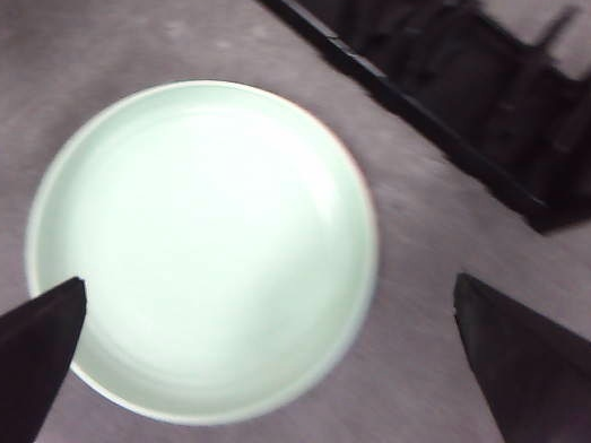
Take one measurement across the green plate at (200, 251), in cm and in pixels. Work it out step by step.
Real size ≈ 20.6 cm
Opposite edges: (120, 99), (288, 402)
Apparent size = √((288 − 120)² + (402 − 99)²) = 346 px
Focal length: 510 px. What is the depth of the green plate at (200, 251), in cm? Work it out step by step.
Distance from the camera = focal length × real size / apparent size = 510 × 20.6 / 346 = 30.4 cm
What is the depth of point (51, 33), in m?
0.366
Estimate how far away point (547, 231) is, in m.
0.372
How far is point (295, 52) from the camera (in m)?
0.391
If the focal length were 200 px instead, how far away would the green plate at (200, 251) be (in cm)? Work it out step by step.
Distance from the camera = focal length × real size / apparent size = 200 × 20.6 / 346 = 11.9 cm
